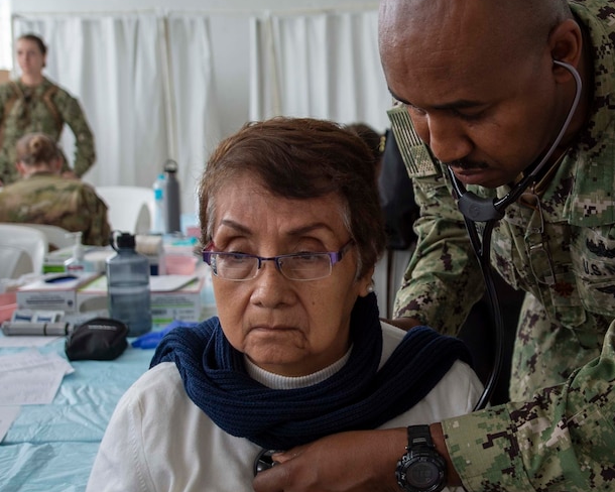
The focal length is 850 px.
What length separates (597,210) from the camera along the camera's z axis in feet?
4.13

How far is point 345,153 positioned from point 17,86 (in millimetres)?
5561

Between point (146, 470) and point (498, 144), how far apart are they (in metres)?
0.63

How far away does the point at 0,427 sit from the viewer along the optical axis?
165 cm

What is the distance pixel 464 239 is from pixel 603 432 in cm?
67

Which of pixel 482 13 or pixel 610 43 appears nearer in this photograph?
pixel 482 13

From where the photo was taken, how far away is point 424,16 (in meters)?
1.04

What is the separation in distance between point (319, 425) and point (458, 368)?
0.26 metres

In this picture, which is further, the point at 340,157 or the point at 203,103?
the point at 203,103

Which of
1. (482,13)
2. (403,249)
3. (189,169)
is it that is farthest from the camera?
(189,169)

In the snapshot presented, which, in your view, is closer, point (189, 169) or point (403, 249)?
point (403, 249)

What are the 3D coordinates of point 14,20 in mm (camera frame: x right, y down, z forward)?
(-2248, -1732, 6964)

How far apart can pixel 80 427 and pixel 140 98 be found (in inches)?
218

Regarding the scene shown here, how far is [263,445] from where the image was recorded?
118 cm

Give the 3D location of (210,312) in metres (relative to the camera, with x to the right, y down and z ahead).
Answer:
(-0.31, 0.21, 2.76)

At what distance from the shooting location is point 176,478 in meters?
1.15

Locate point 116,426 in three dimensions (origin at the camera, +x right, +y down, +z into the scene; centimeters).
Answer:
(-26, 25, 118)

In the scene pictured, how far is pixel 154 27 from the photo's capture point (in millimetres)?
6887

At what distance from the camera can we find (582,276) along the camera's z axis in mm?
1411

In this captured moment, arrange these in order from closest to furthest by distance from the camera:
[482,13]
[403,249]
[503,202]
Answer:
1. [482,13]
2. [503,202]
3. [403,249]

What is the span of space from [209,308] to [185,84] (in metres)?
4.44

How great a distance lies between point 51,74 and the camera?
7.07 metres

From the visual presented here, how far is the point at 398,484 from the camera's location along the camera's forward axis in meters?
1.07
